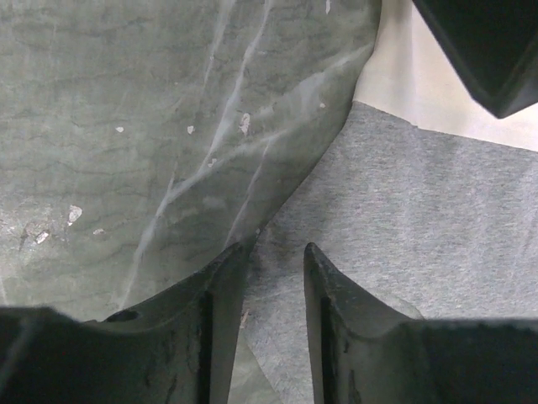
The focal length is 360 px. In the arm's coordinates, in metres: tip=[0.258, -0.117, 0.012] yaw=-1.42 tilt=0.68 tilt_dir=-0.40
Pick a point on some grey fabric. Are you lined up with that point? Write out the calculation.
Grey fabric: at (477, 229)
Going straight down, the gripper lands at: (265, 240)
Offset right in the picture ≈ 0.125 m
Offset up in the picture ≈ -0.013 m (measured in the arm's xy plane; from this camera angle, the point appears above the landing spot)
Picture right, in the arm's axes = (cos(yaw), sin(yaw)) = (cos(-1.42), sin(-1.42)) = (0.150, -0.989)
Picture up, in the arm's axes = (-sin(yaw), cos(yaw)) = (0.989, 0.150)
Move = offset right * picture right + offset up * picture up = 0.125 * (0.150, -0.989) + (-0.013) * (0.989, 0.150) = (0.006, -0.126) m
Goal = tip + move = (0.258, -0.117) + (0.006, -0.126) = (0.264, -0.243) m
Distance to move = sqrt(0.006^2 + (-0.126)^2) = 0.126 m
Lined up (within 0.02 m)? 0.126 >= 0.02, so no
